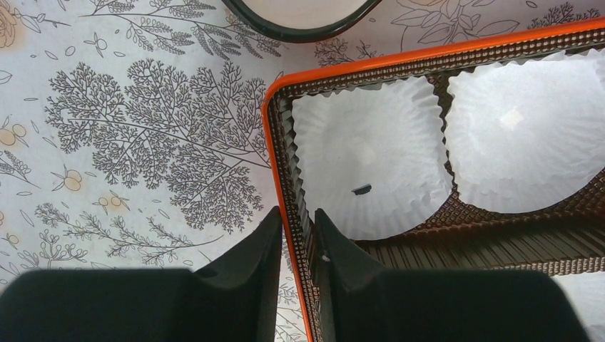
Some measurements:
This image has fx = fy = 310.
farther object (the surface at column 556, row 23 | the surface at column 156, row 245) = The surface at column 156, row 245
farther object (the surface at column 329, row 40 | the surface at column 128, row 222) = The surface at column 128, row 222
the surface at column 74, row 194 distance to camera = 0.202 metres
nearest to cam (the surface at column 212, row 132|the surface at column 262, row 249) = The surface at column 262, row 249
